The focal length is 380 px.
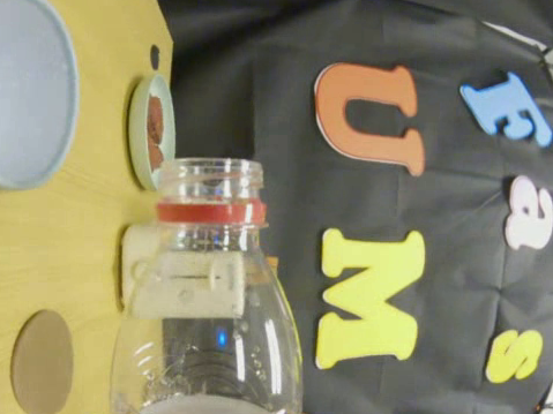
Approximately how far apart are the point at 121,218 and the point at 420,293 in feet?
2.423

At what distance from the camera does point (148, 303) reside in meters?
0.092

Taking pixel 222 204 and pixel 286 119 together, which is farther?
pixel 286 119

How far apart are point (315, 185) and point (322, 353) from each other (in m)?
0.435

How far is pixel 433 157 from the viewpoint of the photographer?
0.920 meters

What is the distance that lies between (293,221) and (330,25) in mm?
607

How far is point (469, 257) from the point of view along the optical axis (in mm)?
924

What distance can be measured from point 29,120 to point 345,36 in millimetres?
973

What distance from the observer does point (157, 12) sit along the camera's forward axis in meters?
0.681

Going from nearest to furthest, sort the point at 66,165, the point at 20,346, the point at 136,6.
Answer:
the point at 20,346
the point at 66,165
the point at 136,6

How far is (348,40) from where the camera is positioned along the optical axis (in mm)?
897

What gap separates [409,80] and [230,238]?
1.001 m

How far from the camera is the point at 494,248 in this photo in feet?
3.118

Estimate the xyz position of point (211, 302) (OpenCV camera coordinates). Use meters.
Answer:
(-0.016, 0.028, 0.092)

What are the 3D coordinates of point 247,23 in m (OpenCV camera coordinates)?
(-0.047, -0.538, 0.854)

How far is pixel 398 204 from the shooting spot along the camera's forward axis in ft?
2.884

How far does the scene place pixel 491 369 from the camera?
93.3 cm

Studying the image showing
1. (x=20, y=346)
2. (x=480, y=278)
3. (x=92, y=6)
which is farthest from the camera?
(x=480, y=278)

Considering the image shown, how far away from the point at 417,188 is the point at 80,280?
80.2 centimetres

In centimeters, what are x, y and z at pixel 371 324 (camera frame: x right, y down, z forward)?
(23.4, 30.7, 83.9)

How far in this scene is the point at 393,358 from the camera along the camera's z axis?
84.9cm

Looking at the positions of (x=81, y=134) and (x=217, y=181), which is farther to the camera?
(x=81, y=134)

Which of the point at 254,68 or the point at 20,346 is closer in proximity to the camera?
the point at 20,346
